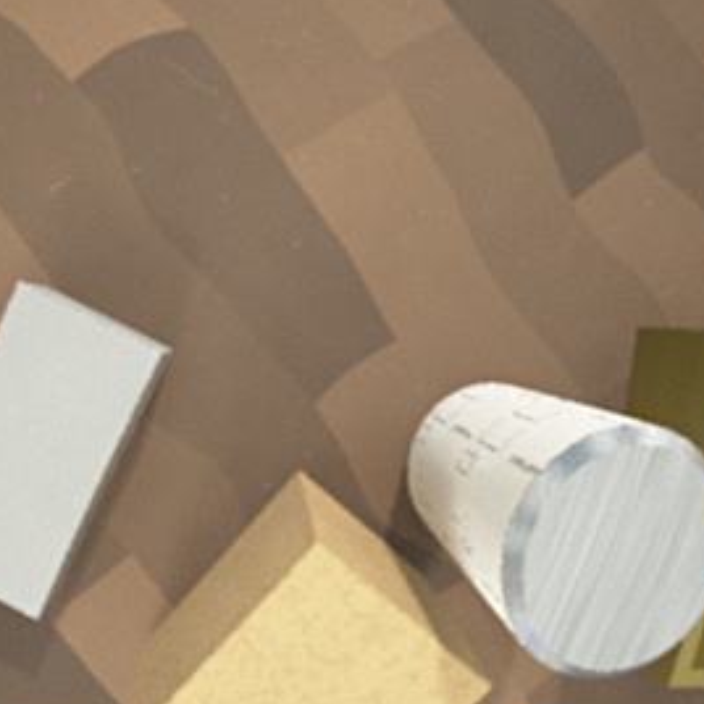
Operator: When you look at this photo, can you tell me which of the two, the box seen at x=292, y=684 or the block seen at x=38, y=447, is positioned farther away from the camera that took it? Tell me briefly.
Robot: The block lies farther out.
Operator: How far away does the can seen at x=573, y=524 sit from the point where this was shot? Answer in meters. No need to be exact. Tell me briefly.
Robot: 0.16 m.
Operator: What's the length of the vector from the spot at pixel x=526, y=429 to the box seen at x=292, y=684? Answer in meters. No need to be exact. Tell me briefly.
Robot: Just about 0.09 m.
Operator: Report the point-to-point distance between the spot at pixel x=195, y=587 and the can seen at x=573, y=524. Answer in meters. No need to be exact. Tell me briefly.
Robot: 0.17 m or so.
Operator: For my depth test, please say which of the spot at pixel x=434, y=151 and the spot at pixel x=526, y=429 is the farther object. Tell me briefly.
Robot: The spot at pixel x=434, y=151.
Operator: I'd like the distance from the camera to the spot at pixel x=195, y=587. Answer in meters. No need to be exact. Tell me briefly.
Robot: Depth: 0.27 m.
